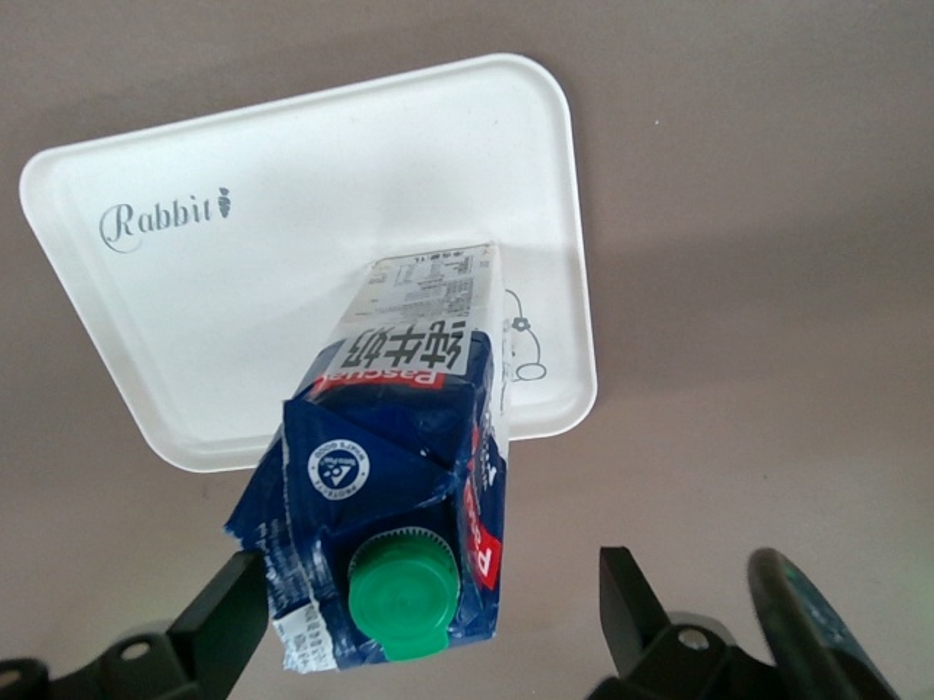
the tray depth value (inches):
12.5
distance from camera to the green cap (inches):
6.0
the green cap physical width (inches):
1.2
